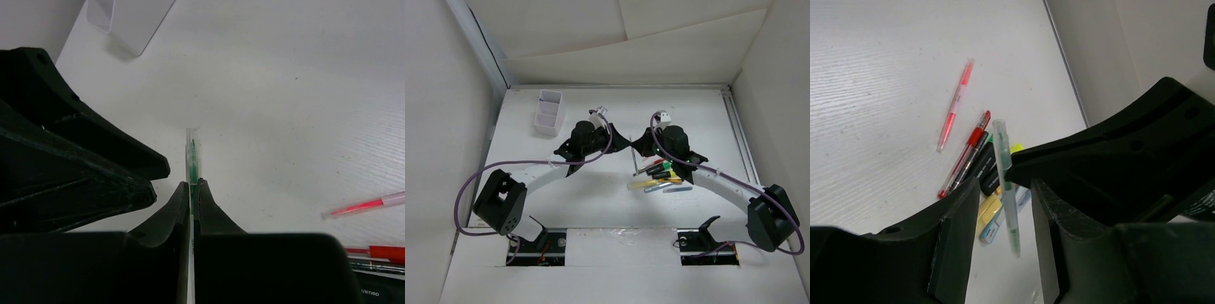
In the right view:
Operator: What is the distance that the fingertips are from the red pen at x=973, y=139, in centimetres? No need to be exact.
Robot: 21 centimetres in a straight line.
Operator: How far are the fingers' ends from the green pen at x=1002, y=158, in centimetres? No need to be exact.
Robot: Something like 2 centimetres.
